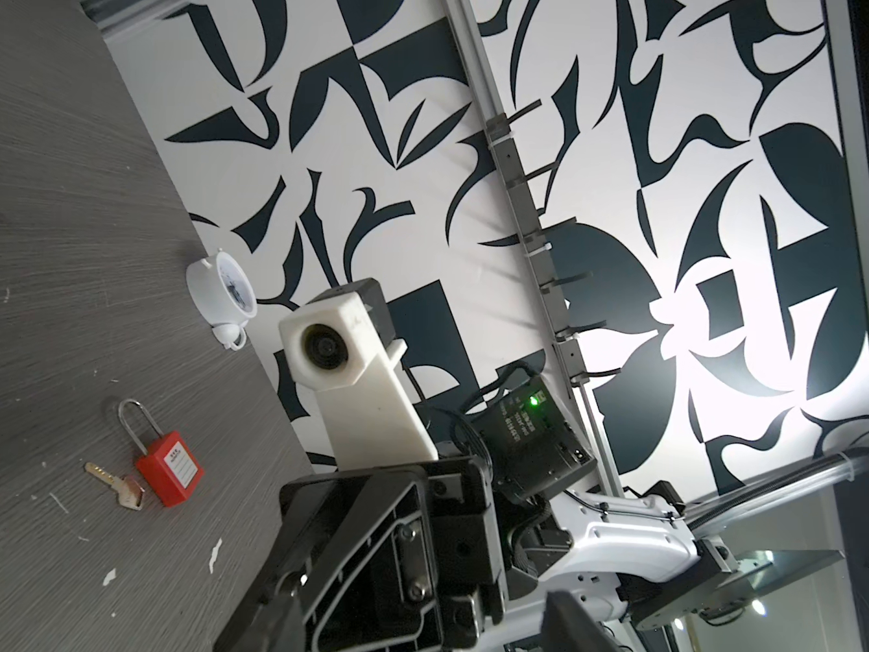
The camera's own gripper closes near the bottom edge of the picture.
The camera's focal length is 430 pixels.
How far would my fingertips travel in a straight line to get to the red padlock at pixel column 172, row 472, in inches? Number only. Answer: 12.9
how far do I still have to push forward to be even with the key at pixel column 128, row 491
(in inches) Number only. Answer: 7.8
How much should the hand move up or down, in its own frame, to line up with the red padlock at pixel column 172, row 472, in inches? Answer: down: 5.5
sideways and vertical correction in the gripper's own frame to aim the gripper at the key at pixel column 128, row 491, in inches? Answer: left: 8.5 and down: 5.4
